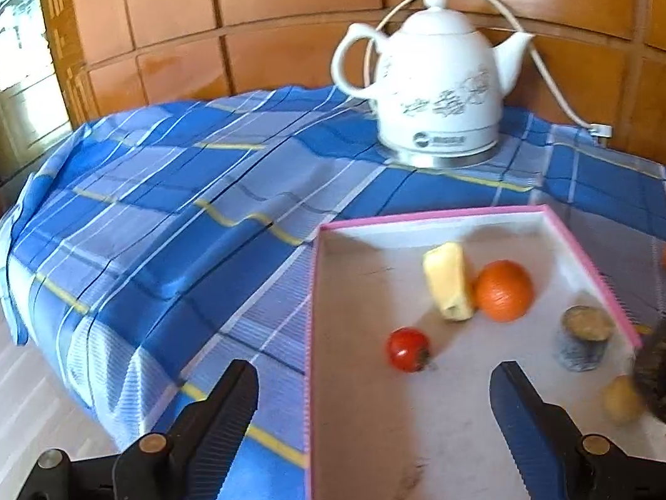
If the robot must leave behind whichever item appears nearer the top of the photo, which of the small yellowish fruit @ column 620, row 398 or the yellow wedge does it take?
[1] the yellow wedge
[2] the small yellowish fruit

2

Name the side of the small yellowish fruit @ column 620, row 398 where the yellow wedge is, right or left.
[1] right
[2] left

2

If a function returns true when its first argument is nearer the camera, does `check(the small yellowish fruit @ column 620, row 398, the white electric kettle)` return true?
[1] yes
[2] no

1

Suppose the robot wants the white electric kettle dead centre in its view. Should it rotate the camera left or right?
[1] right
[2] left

1

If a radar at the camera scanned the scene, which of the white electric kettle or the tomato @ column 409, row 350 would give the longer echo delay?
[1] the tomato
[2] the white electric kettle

2

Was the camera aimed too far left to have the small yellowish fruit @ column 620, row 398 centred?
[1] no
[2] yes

2

